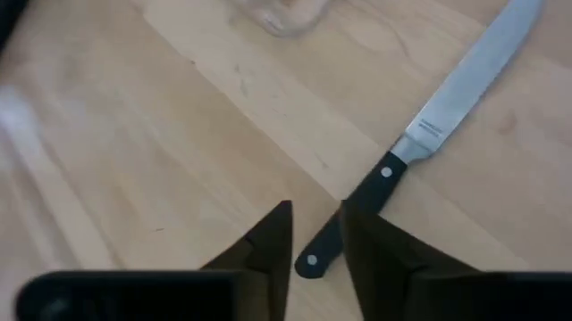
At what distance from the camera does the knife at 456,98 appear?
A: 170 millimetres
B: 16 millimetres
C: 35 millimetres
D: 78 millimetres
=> A
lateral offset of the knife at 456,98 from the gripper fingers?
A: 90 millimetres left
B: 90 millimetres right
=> B
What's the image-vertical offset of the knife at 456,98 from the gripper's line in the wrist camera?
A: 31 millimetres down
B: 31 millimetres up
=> B
